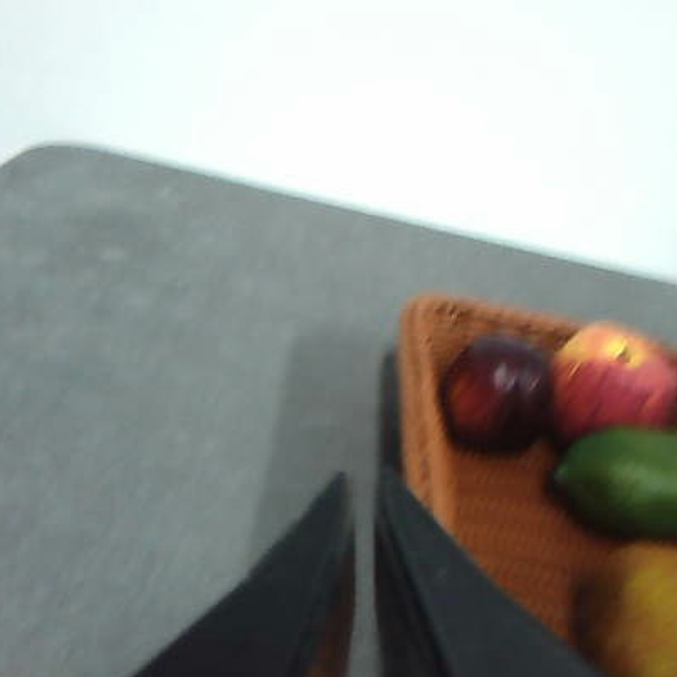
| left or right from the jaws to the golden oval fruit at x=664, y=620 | Right |
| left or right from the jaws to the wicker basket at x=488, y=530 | Right |
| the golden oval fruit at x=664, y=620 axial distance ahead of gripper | 126 mm |
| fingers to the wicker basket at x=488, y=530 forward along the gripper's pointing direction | 210 mm |
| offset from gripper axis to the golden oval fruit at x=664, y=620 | Right 112 mm, then down 141 mm |
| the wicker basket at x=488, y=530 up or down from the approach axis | Down |
